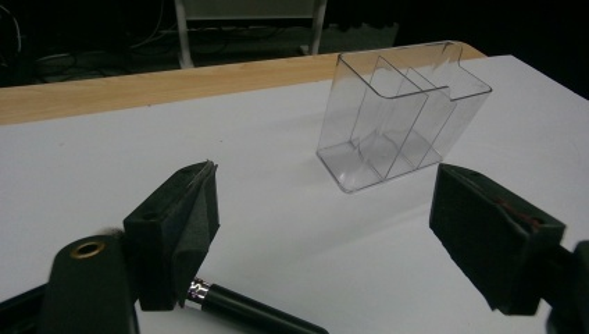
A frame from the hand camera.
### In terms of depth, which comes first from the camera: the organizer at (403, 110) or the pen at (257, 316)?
I'd say the pen.

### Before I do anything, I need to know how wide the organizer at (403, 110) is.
About 14.6 cm.

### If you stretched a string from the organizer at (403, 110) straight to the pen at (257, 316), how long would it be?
16.4 cm

